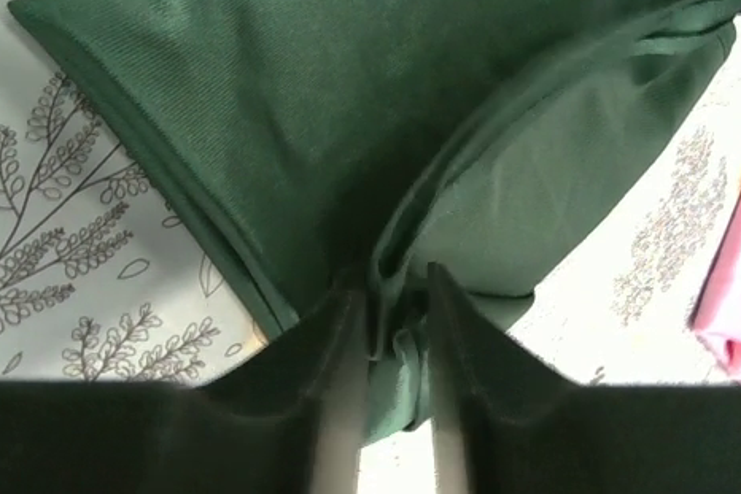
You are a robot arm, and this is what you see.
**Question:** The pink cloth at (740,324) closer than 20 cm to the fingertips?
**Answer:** No.

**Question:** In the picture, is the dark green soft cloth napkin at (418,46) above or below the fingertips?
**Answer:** Above.

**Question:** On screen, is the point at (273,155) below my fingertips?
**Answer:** No.

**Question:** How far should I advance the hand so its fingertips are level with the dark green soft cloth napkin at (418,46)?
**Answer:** 6.2 cm.

